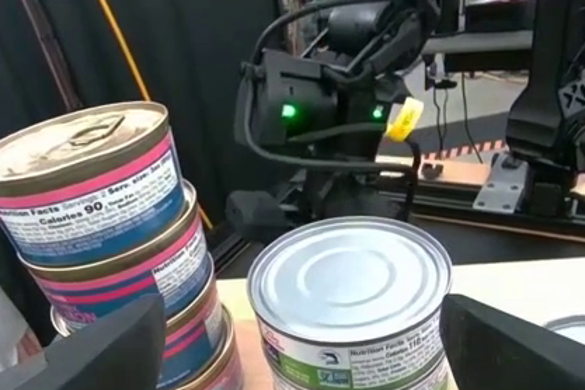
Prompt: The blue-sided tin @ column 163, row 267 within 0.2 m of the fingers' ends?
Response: Yep.

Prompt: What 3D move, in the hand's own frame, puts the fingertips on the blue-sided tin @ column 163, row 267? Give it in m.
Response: The gripper should go 0.052 m to the left, 0.023 m down and 0.087 m forward.

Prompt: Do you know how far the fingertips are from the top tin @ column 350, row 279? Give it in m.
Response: 0.093 m away.

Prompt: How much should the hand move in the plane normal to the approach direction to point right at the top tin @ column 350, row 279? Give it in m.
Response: The in-plane displacement from the gripper axis to the top tin @ column 350, row 279 amounts to 0.029 m to the right and 0.027 m down.

